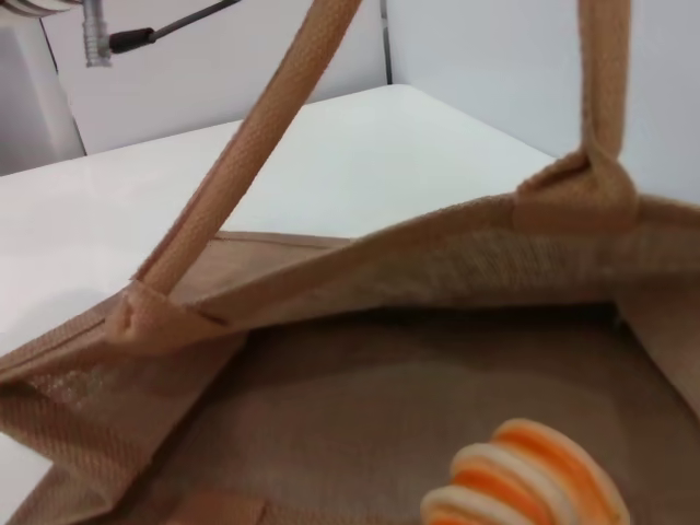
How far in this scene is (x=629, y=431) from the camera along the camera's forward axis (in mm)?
316

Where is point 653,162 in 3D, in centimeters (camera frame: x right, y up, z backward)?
(22.1, 7.6, -50.0)

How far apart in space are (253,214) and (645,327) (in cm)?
33.3

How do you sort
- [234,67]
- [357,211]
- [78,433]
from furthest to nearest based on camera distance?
[234,67], [357,211], [78,433]

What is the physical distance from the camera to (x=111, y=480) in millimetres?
295

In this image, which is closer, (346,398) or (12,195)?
(346,398)

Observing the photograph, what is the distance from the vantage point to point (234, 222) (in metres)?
0.556

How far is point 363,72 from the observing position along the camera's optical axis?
843 mm

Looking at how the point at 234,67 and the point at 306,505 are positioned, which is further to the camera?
the point at 234,67

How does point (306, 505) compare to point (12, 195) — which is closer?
point (306, 505)

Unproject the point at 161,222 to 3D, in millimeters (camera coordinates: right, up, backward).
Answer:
(-169, 36, -573)

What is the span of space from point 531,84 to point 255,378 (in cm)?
38.8

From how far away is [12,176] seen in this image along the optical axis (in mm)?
717

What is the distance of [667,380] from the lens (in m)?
0.339

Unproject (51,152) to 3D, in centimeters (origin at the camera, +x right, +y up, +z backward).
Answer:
(-34.4, 12.6, -75.3)

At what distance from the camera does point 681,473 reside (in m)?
0.294

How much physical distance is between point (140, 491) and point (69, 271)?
0.830 feet

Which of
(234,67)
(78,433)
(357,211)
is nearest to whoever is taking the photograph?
(78,433)

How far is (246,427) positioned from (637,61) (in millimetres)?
378

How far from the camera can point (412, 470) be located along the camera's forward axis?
31.0cm

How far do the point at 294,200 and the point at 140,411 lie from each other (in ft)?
0.979

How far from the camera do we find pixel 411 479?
0.305 metres

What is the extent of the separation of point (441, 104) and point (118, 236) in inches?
15.51
